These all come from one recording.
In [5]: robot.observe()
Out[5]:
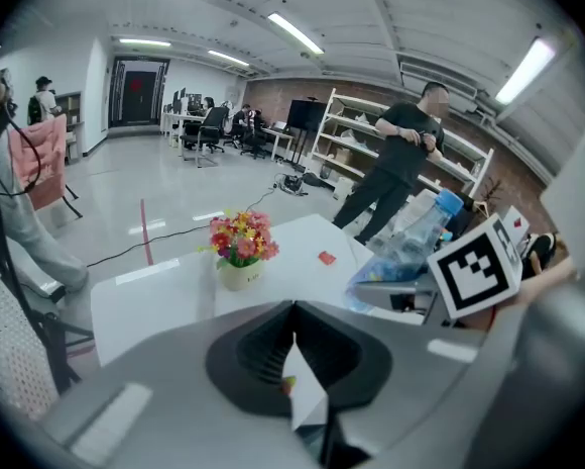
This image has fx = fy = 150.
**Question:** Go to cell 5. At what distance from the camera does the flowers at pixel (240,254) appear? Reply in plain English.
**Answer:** The camera is 0.9 feet from the flowers at pixel (240,254).

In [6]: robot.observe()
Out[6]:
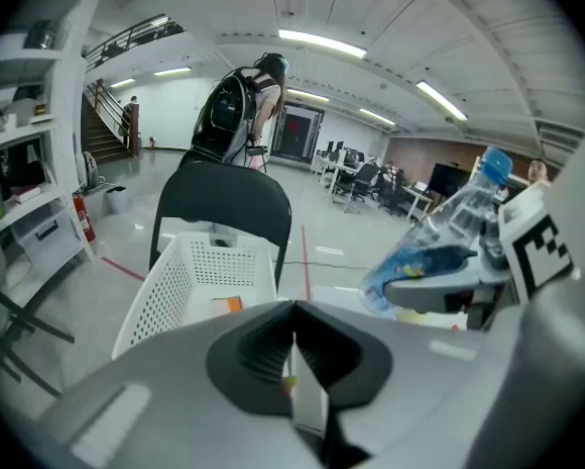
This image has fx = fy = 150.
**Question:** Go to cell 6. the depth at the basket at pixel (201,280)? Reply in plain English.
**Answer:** 1.5 feet.

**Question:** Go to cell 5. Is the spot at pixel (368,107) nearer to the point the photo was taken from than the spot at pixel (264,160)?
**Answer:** yep

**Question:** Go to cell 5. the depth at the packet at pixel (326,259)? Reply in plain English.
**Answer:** Estimated at 1.9 feet.

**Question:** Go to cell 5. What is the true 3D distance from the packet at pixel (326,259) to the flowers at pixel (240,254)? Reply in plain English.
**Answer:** roughly 1.2 feet

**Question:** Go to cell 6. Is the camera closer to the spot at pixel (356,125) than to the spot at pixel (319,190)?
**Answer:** nope

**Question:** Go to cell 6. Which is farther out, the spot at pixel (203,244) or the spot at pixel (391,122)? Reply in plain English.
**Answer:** The spot at pixel (391,122) is more distant.

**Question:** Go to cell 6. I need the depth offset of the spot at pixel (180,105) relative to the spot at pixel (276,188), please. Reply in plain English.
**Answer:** That's about 7.5 feet.

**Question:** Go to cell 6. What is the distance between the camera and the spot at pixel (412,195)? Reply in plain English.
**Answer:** Close to 12.0 feet.

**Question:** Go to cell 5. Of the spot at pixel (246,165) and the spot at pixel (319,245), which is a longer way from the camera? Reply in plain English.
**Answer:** The spot at pixel (246,165).

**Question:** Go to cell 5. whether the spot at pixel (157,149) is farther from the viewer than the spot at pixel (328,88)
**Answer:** nope

